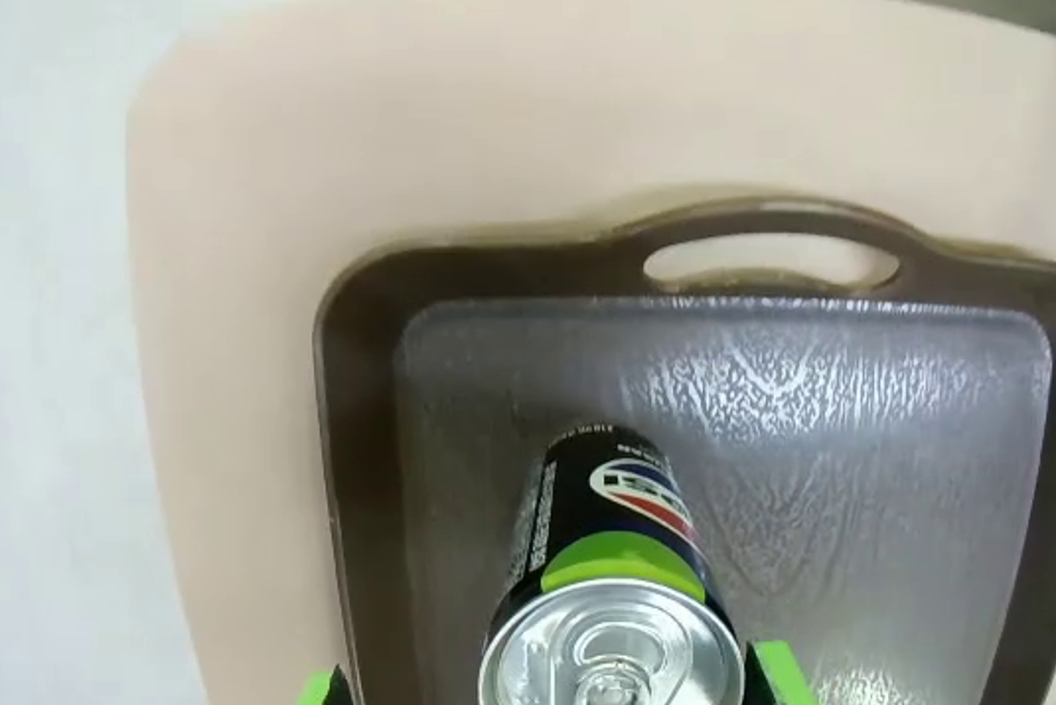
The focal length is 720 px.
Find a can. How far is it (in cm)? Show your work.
Position in the image: (610, 678)
Endpoints: (506, 586), (737, 644)
Apparent size = √((737 - 506)² + (644 - 586)²) = 238 px
Real size ≈ 4.7 cm
Distance from the camera = focal length · real size / apparent size = 720 · 4.7 / 238 = 14.2 cm
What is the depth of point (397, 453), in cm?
24.4
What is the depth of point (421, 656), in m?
0.267
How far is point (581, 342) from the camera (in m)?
0.231
